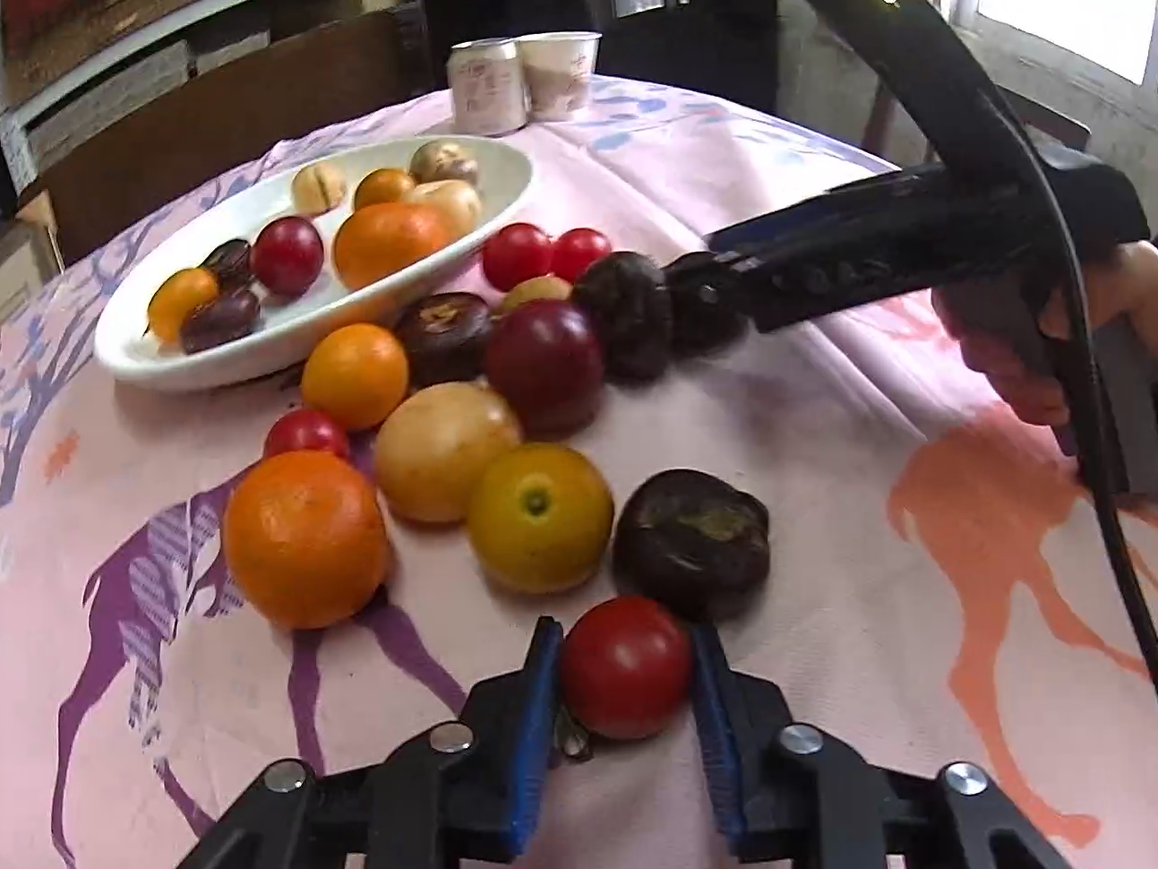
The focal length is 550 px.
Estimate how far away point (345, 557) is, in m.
0.12
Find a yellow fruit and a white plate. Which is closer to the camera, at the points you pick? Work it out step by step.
Yellow fruit: pixel (539, 519), depth ≈ 12.0 cm
White plate: pixel (290, 332), depth ≈ 15.6 cm
Depths: 12.0 < 15.6
Closer to the camera: yellow fruit
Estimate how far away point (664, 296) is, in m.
0.17
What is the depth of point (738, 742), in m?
0.08
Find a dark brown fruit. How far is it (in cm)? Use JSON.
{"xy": [623, 296], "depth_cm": 16.1}
